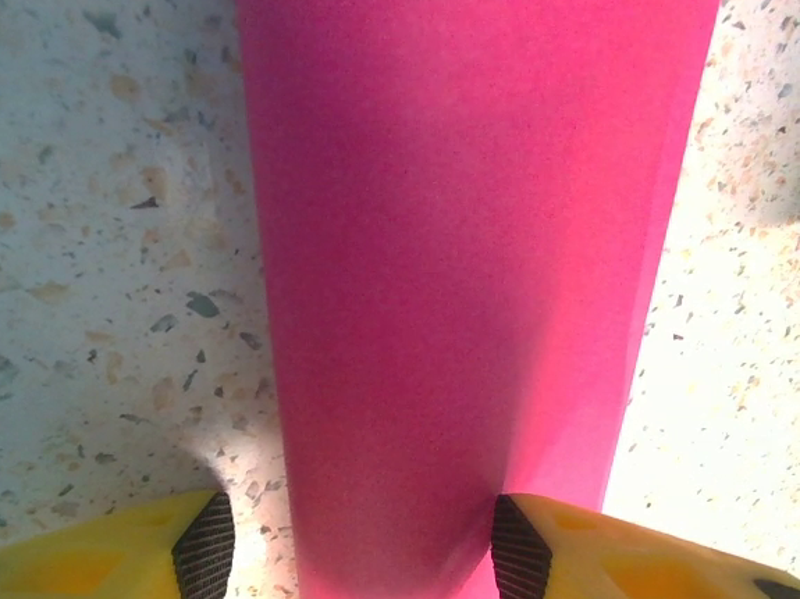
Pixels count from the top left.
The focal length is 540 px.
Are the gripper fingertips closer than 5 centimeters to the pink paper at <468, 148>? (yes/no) No
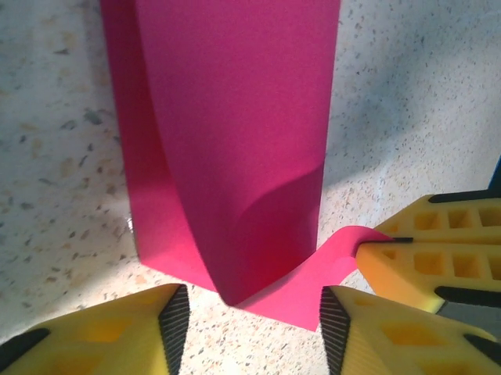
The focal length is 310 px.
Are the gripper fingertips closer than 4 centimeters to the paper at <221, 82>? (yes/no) No
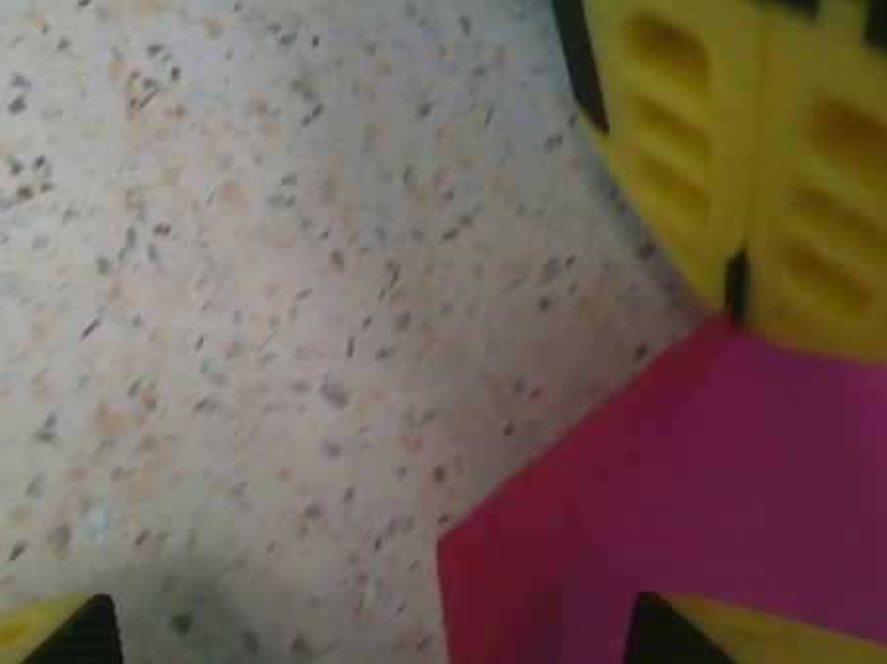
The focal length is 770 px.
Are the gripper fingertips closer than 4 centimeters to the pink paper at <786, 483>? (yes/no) No
